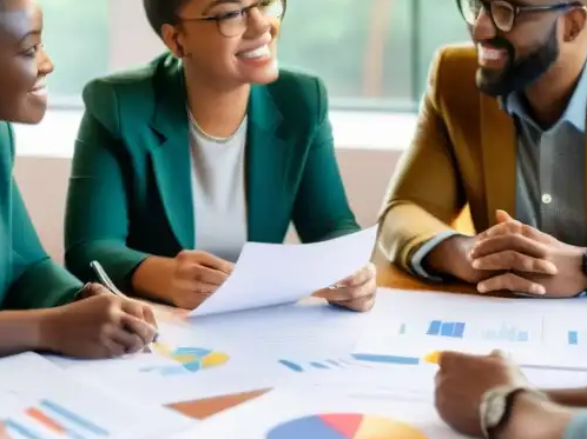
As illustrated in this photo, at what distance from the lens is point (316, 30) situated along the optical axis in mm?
4446

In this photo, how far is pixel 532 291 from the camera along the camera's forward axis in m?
2.12

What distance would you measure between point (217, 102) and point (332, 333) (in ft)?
2.44

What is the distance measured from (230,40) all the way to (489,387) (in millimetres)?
1098

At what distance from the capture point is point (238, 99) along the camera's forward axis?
253 cm

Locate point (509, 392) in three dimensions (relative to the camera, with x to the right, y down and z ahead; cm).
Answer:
(24, 19, 147)

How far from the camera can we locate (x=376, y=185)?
394cm

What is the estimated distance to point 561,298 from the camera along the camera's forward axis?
6.99 ft

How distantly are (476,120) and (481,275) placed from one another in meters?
0.45

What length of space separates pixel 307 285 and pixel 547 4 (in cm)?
80

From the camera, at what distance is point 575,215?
2.46 meters

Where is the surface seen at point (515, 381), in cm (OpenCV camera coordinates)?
(25, 18, 151)

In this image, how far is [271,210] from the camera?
254 centimetres

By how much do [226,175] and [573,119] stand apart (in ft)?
2.15

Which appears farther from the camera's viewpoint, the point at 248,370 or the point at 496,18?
the point at 496,18

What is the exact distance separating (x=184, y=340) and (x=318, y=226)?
30.3 inches

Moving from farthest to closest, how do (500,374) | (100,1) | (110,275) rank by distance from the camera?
1. (100,1)
2. (110,275)
3. (500,374)

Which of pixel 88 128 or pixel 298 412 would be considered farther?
pixel 88 128

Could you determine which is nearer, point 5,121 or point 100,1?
point 5,121

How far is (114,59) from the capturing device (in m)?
4.07

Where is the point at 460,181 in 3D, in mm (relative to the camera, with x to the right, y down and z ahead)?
(323, -73, 2589)

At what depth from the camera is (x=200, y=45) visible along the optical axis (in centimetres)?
244

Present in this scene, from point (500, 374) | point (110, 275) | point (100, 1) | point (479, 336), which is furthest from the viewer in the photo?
point (100, 1)
